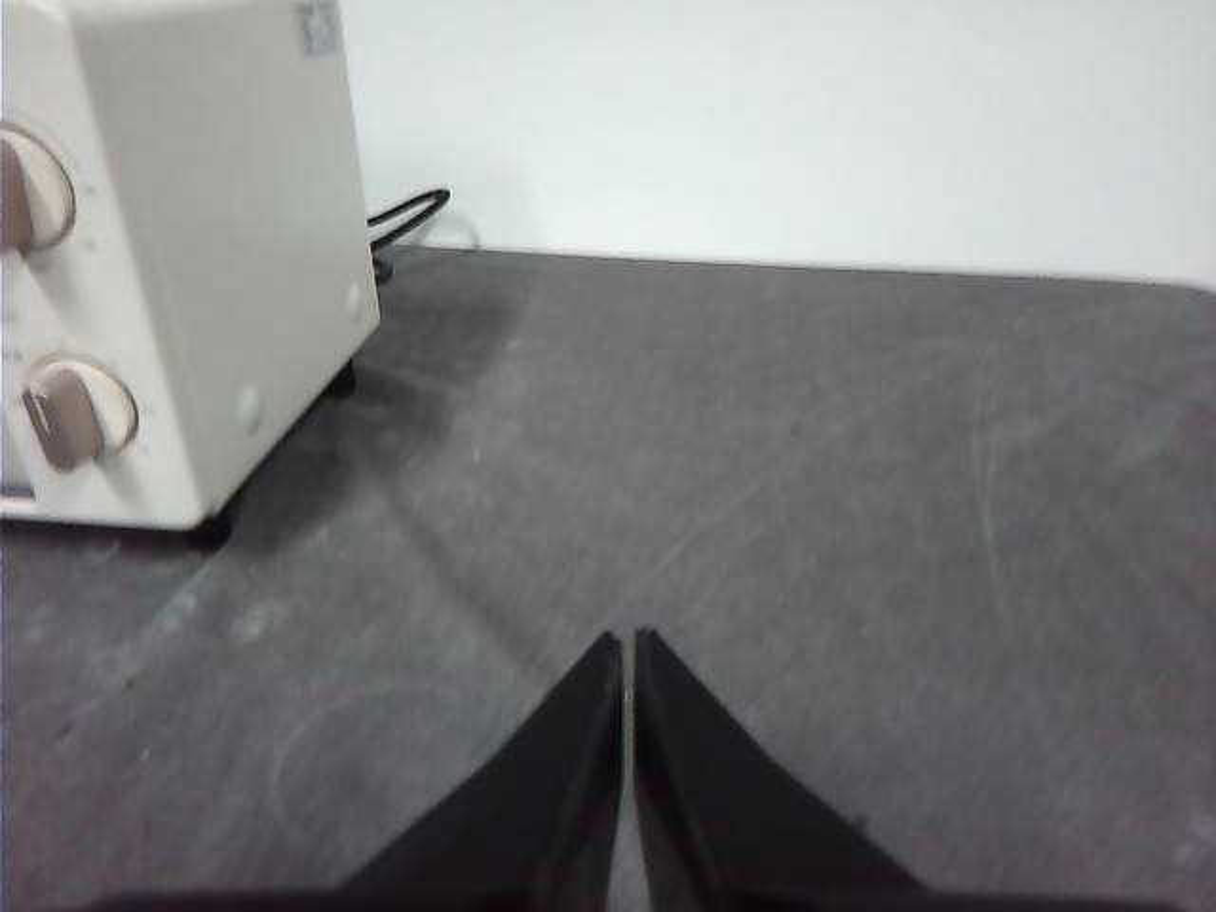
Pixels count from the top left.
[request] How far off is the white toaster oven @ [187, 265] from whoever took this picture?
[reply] approximately 293 mm
